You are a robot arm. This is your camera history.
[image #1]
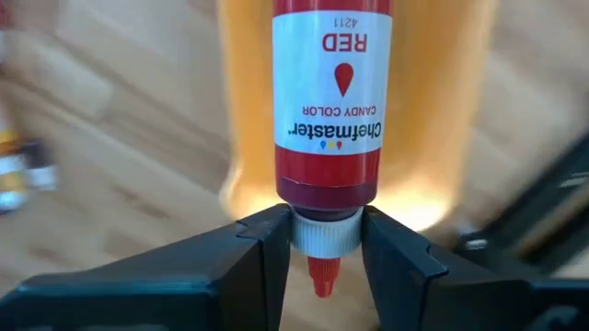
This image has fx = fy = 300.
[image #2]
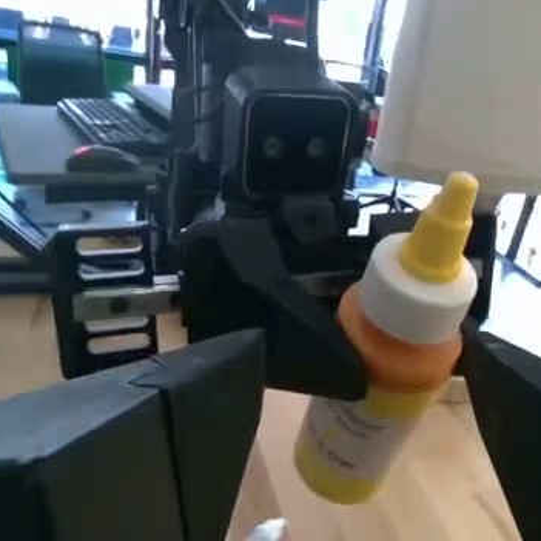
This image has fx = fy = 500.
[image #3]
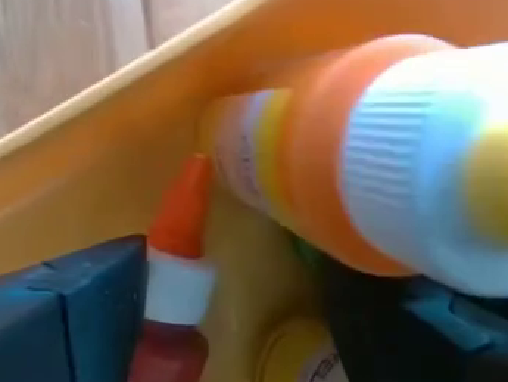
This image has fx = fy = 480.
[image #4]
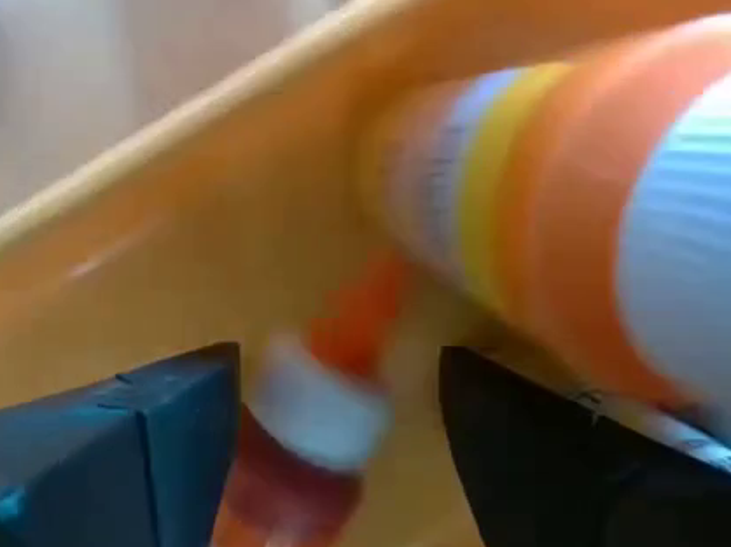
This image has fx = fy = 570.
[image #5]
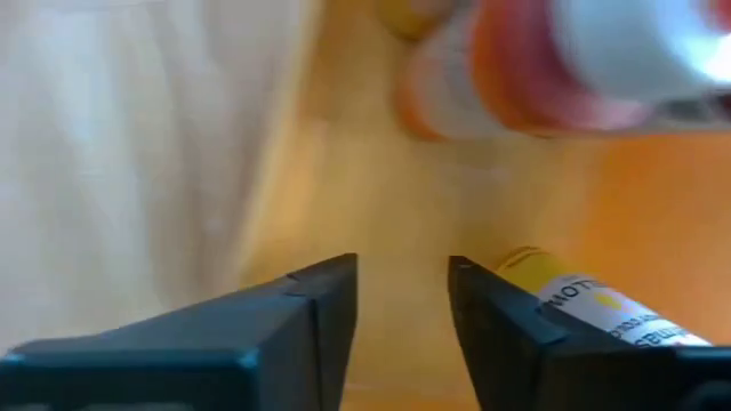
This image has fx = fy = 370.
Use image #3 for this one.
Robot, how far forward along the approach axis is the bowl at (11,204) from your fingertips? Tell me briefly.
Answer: Something like 1.4cm.
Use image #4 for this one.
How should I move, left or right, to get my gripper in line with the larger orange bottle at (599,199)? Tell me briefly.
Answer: Right, I think.
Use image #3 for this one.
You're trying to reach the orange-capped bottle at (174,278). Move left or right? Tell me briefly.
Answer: Easy: left.
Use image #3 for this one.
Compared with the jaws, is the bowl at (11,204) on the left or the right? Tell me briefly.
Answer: For the bowl at (11,204), it's left.
